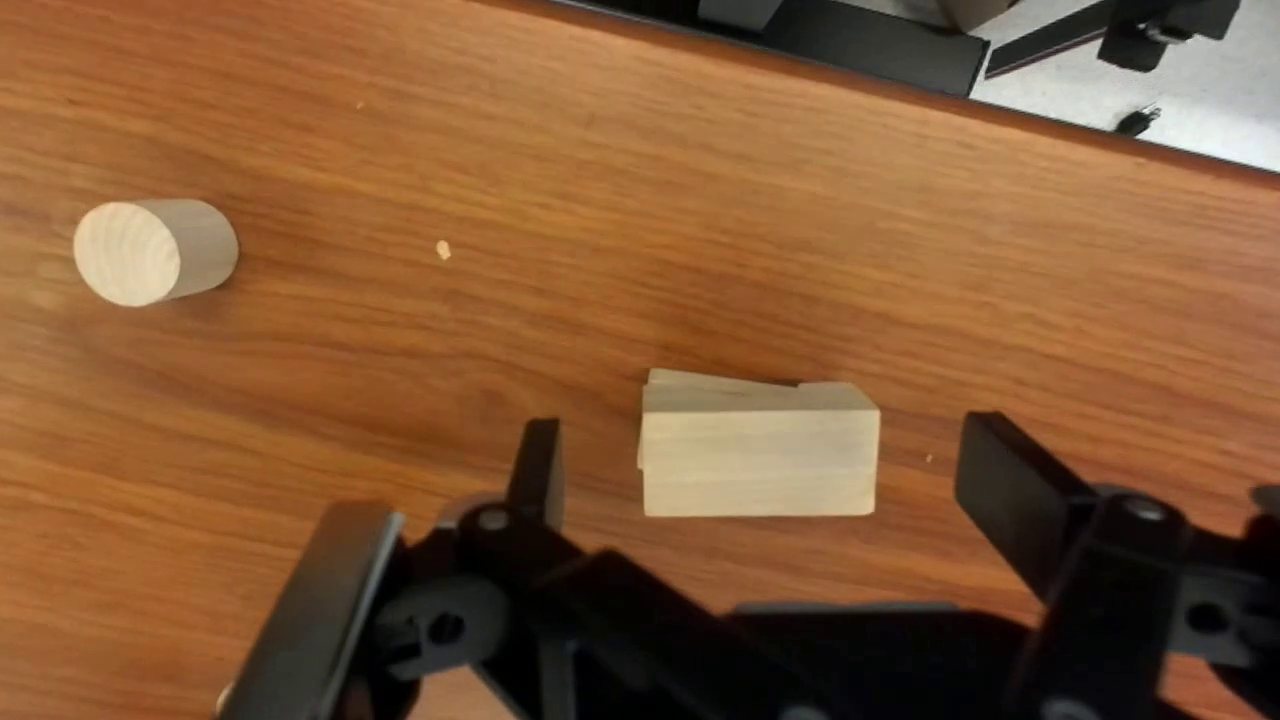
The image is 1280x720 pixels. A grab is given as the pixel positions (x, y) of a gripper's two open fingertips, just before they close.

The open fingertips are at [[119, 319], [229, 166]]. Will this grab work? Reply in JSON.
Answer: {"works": true}

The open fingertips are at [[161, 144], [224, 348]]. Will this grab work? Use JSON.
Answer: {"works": true}

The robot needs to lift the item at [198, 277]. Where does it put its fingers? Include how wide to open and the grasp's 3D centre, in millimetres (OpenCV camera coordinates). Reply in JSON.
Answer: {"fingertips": [[161, 167], [194, 333]], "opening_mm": 50, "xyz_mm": [-141, -34, 223]}

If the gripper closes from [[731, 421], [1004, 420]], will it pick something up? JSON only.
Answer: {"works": false, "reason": "finger_hits_object"}

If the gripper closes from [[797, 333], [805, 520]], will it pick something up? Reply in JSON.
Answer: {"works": true}

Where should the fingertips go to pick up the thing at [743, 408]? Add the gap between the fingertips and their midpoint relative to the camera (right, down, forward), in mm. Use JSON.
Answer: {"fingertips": [[612, 432], [885, 439]], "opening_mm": 82, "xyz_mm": [32, 22, 221]}

